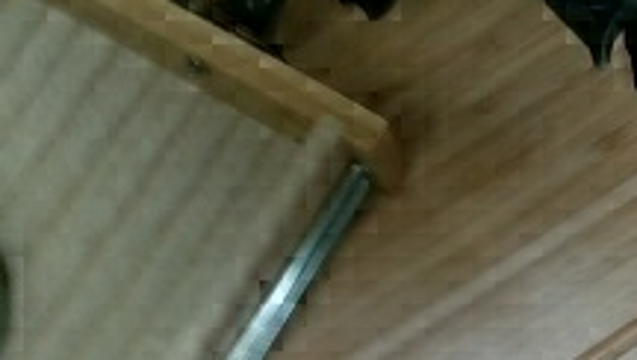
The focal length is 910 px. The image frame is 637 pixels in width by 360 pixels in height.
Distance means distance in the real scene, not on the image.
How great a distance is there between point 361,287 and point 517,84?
113mm

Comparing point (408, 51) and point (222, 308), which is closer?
point (222, 308)

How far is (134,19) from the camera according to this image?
1.051ft

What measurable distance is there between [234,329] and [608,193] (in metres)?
0.175

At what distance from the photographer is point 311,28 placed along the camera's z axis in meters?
0.416

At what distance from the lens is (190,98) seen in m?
0.398

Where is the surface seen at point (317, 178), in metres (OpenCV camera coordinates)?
(0.000, 0.000, 0.301)

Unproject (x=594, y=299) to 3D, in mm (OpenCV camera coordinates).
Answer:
(117, 51, 374)

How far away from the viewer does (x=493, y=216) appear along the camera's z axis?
387 mm

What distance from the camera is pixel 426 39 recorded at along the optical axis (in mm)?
407

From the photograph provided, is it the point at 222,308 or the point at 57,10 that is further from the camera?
the point at 57,10

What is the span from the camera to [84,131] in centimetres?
40.5

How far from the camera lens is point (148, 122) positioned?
40.0cm

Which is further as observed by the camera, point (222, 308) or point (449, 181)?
point (449, 181)

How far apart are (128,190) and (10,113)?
61 millimetres

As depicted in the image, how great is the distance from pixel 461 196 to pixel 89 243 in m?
0.157

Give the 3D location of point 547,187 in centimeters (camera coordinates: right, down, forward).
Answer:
(9.8, 0.3, 38.6)

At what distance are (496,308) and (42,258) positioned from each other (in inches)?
7.50

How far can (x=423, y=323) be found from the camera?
384 mm

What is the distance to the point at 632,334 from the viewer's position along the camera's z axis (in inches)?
14.54

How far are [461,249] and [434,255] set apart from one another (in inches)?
0.46
